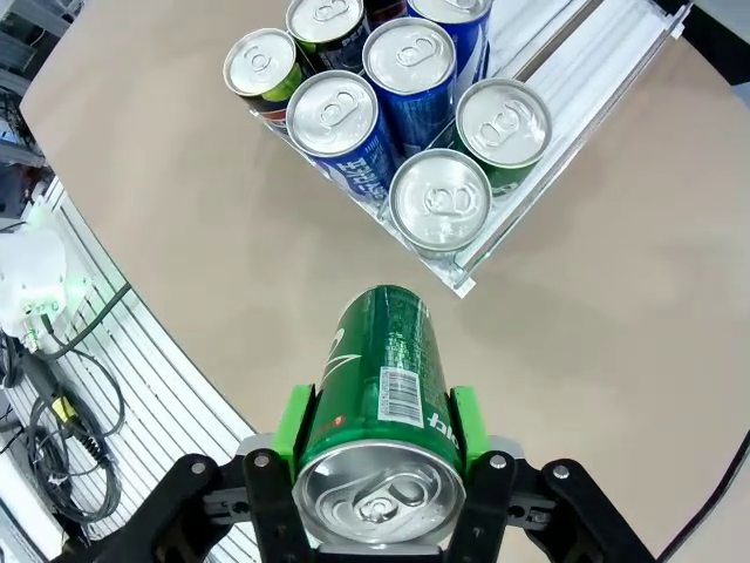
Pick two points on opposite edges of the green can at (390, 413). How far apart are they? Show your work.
True span ≈ 4.0 cm
Edge pixels: (313, 419), (449, 410)
Span in pixels = sqrt((449 - 313)^2 + (419 - 410)^2) = 136 px
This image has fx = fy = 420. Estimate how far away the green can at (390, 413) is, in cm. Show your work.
Depth = focal length * true span / span in pixels = 420 * 4.0 / 136 = 12.4 cm
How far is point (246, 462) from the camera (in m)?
0.10
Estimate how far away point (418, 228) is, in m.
0.21
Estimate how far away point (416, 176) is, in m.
0.21
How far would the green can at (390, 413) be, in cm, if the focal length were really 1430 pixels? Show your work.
Depth = focal length * true span / span in pixels = 1430 * 4.0 / 136 = 42.1 cm
